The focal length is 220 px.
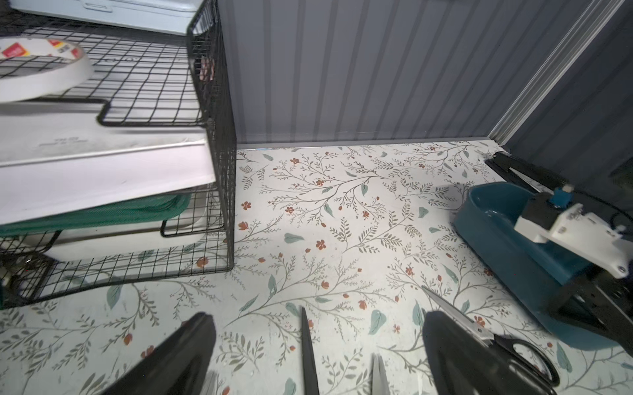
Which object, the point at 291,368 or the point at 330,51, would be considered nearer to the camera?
the point at 291,368

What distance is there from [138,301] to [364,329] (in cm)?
27.9

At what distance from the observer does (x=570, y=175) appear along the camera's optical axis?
0.546 m

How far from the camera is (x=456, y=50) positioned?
1.557ft

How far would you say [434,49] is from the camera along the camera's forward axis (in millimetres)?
462

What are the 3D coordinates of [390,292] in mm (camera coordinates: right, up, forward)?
(106, -128, 317)

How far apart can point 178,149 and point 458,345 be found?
0.664ft

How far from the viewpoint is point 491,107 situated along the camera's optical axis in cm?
61.3

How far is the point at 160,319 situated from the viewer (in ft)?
0.849

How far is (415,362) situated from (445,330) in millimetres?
244

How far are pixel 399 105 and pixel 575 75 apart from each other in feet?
1.392

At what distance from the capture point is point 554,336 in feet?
0.955

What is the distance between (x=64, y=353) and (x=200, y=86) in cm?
29.9

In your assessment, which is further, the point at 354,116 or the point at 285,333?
the point at 354,116

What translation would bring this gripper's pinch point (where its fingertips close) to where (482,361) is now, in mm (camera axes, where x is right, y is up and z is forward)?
(48, 5, -30)

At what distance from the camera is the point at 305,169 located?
461mm

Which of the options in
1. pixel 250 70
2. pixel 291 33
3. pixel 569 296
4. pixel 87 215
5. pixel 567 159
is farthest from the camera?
pixel 567 159

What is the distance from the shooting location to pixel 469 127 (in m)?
0.648

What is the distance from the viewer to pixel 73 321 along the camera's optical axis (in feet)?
0.806

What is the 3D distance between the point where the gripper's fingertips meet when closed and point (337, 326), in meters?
0.212

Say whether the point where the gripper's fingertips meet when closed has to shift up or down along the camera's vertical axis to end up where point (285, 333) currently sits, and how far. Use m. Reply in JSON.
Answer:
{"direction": "down", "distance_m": 0.104}

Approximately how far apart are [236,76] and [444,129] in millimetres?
560

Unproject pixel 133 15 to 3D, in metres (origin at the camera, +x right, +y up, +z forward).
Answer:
(-0.200, 0.186, 0.242)

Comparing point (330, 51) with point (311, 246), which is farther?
point (330, 51)

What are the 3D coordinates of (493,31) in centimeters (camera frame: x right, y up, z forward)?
(37.3, 32.6, 46.5)

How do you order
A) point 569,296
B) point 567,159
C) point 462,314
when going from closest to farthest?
point 569,296, point 462,314, point 567,159

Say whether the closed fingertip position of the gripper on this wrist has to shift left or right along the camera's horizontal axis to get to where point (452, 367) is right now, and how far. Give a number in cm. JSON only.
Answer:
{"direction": "right", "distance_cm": 4.7}
